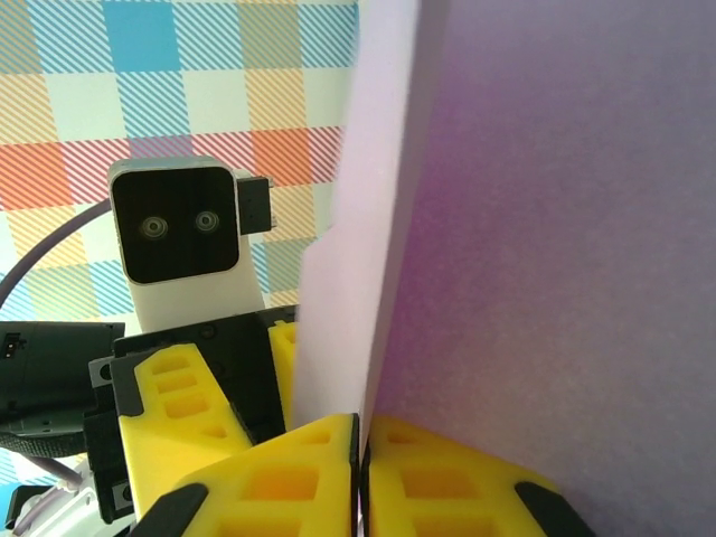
Could you estimate how far point (x=254, y=67) is from the camera? Answer: 63.3 centimeters from the camera.
How do point (x=46, y=103) and point (x=284, y=371) compare, which is closer to the camera? Answer: The nearer one is point (x=284, y=371).
Pick the nearer of point (x=64, y=172) and point (x=190, y=185). Answer: Point (x=190, y=185) is nearer.
How far does point (x=301, y=469) lie from the point of view of this shot? Answer: Around 6.9 centimeters.
Can you tell how far point (x=159, y=149) is from the camera? Answer: Roughly 62.2 centimeters from the viewpoint.
Find the real distance, not the image one, between point (x=284, y=371) and point (x=254, y=67). Answer: About 59.5 centimeters apart.
